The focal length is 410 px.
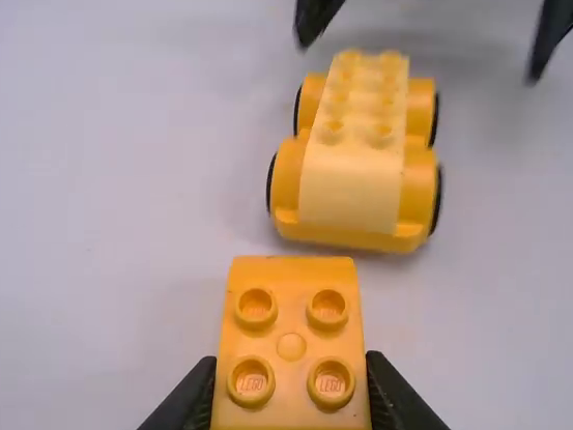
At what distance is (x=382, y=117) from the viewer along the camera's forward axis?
153 millimetres

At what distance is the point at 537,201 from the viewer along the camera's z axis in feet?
0.57

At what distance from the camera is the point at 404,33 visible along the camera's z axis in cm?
28.9

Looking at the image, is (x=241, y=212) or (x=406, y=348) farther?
(x=241, y=212)

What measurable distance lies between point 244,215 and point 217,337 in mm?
59

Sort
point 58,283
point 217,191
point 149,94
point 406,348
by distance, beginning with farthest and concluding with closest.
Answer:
1. point 149,94
2. point 217,191
3. point 58,283
4. point 406,348

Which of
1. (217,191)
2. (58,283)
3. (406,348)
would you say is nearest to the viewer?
(406,348)

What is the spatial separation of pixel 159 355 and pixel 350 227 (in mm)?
80

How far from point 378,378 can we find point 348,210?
0.07m

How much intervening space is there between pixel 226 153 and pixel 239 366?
145 millimetres

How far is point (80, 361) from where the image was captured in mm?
140

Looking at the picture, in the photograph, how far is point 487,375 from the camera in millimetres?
126

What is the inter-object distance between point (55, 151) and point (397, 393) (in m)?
0.22

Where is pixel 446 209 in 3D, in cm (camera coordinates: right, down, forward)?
(6.9, -0.2, 17.5)

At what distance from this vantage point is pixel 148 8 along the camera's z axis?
35.5 cm

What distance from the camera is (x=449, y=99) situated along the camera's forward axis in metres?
0.23

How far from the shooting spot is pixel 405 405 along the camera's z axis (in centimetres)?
6.5

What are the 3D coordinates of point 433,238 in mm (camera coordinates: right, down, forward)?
(60, 10, 164)

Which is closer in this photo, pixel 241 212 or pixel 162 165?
pixel 241 212

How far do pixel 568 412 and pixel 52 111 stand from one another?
0.968ft

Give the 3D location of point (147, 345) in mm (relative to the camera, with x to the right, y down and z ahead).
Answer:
(-49, 46, 142)

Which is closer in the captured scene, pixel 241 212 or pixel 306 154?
pixel 306 154

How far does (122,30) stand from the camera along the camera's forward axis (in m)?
0.33
